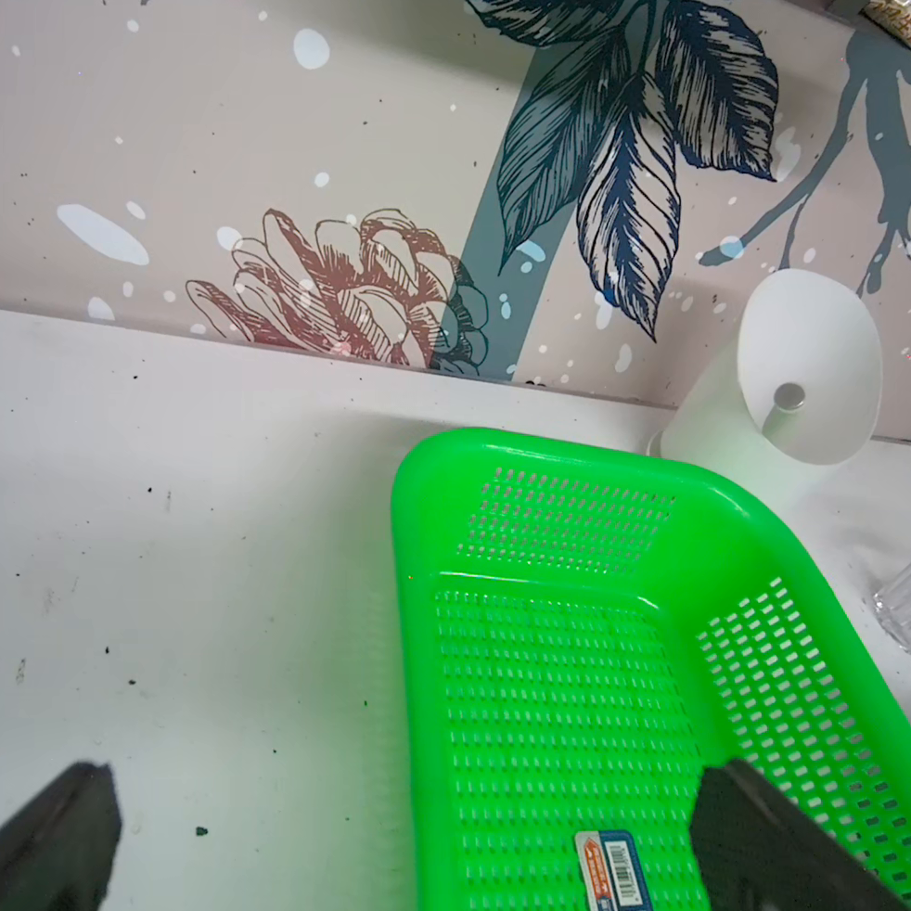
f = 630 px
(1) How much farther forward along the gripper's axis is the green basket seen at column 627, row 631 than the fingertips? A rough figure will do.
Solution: 25 cm
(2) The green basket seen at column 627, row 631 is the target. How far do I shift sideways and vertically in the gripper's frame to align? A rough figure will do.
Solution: 14 cm right / 21 cm down
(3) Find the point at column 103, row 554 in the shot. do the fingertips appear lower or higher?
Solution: lower
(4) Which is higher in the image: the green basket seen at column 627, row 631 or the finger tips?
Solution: the green basket seen at column 627, row 631
